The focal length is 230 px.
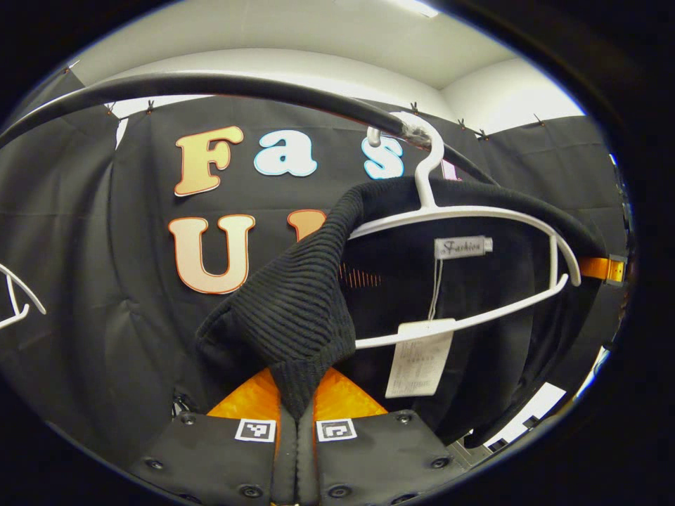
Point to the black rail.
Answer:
(213, 84)

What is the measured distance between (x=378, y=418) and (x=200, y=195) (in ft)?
3.024

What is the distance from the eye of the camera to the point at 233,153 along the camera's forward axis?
0.770 meters

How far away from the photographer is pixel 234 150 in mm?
772

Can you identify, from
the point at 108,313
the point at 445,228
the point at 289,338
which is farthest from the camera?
the point at 108,313

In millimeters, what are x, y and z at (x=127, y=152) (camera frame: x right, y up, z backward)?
(-946, 567, -593)

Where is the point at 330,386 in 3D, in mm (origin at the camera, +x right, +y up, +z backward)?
(0, -75, -94)

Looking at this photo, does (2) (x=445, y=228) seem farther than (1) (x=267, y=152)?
No

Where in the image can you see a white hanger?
(480, 211)

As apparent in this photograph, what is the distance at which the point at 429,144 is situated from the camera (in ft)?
0.536

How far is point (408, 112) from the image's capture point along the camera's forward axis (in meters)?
1.021

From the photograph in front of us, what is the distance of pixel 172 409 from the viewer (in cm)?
58.0

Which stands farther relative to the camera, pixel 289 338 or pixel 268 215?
pixel 268 215

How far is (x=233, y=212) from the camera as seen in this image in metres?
0.765

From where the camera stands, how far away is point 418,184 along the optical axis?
0.153m

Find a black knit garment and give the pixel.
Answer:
(466, 309)

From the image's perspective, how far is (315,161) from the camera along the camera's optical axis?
86.0 cm

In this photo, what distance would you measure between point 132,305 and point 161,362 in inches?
12.76

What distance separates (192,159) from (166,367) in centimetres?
107.5

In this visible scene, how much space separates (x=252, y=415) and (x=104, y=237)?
1010 millimetres
